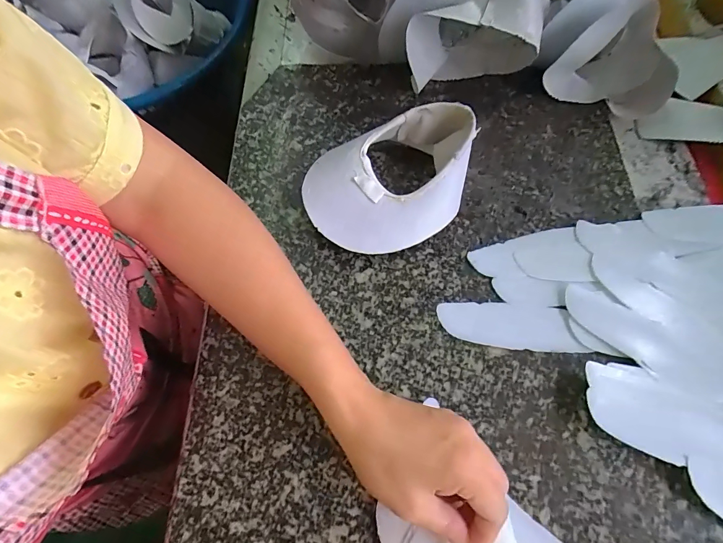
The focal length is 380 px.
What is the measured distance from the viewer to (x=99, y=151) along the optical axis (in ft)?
0.661

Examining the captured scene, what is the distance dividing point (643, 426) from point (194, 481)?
0.315m

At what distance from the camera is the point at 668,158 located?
40.4 centimetres

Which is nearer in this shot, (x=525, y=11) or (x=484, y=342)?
(x=484, y=342)

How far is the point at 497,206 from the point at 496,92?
14.8 centimetres

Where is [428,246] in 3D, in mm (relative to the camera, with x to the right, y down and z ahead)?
(58, -22, 332)

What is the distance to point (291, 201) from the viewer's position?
0.349 meters

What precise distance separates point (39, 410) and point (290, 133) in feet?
0.968

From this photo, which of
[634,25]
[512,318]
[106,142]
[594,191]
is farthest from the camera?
[634,25]

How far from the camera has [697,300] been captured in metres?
0.315

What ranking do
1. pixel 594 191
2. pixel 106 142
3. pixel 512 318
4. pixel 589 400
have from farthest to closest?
pixel 594 191, pixel 512 318, pixel 589 400, pixel 106 142

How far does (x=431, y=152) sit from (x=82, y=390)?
1.086ft

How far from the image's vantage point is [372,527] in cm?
25.2

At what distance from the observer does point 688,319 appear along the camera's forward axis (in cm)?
30.7

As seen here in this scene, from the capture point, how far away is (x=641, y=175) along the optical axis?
39.6 centimetres

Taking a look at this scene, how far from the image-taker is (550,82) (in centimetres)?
38.8

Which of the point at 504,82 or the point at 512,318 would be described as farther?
the point at 504,82

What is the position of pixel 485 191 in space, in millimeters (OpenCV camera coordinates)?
(117, -75, 355)

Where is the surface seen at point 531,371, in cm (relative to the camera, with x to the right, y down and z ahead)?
(13.1, 7.7, 29.2)

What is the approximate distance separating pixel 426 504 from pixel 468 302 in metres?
0.156

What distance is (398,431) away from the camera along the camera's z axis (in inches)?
8.42

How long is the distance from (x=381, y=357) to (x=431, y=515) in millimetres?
111

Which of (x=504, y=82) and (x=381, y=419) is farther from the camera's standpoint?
(x=504, y=82)
